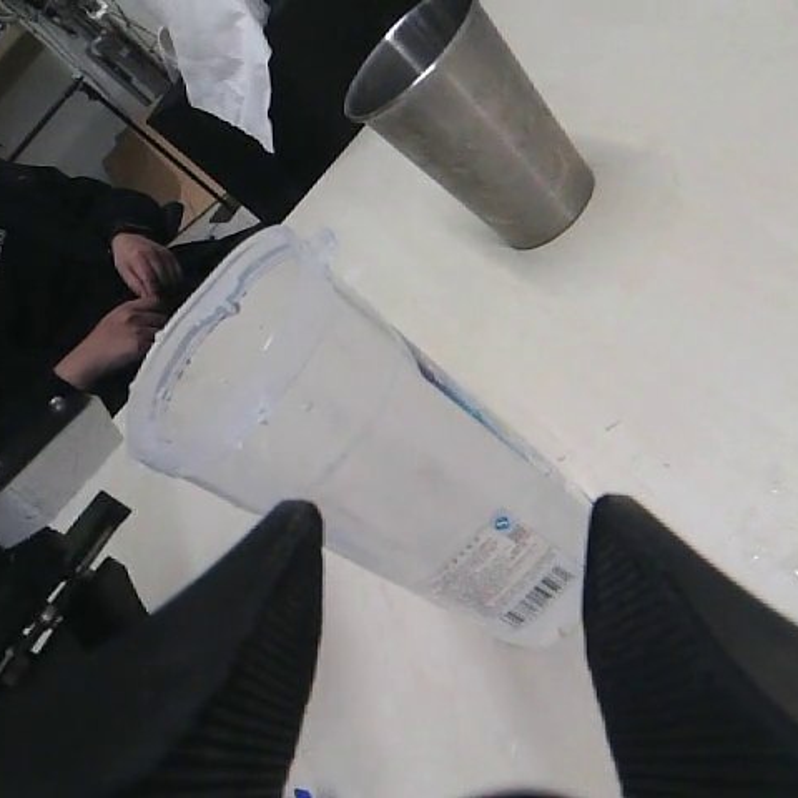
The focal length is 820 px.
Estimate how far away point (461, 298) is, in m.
0.477
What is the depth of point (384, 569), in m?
0.265
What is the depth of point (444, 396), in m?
0.253
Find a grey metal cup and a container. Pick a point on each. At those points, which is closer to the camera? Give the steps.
Grey metal cup: at (443, 90), depth ≈ 37.8 cm
Container: at (276, 391), depth ≈ 21.1 cm
Comparison: 21.1 < 37.8
Closer to the camera: container
